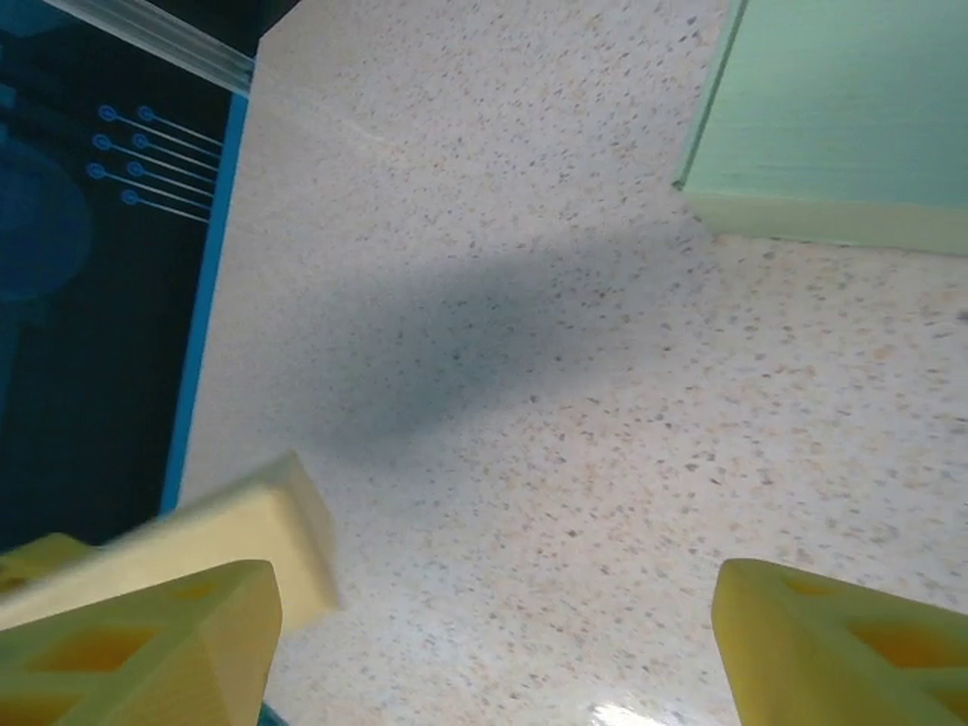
> How far must I push the gripper forward so the fingertips line up with the pale green box at (828,136)?
A. 14.4 centimeters
B. 3.4 centimeters
C. 7.1 centimeters
A. 14.4 centimeters
> What's the image-vertical offset of the pale green box at (828,136) from the gripper's line in the wrist camera?
A. 5.5 centimeters down
B. 5.5 centimeters up
B. 5.5 centimeters up
> How big is the sideways gap from the hand to the pale green box at (828,136), and which way?
A. 11.3 centimeters left
B. 11.3 centimeters right
B. 11.3 centimeters right
